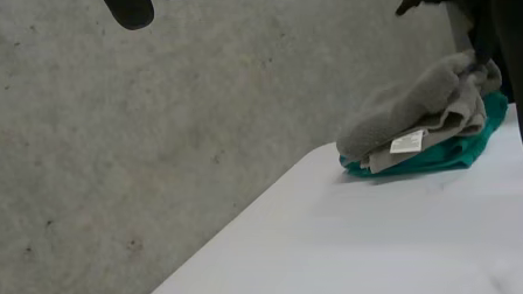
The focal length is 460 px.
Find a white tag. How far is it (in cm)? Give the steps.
Location: (409, 144)
Edge pixels: (392, 141), (422, 141)
Apparent size = 422 − 392 = 30 px
Physical size ≈ 4.0 cm
Depth = focal length × physical size ÷ apparent size = 460 × 4.0 ÷ 30 = 61.3 cm
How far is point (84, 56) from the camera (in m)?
0.66
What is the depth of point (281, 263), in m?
0.57
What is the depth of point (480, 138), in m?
0.61
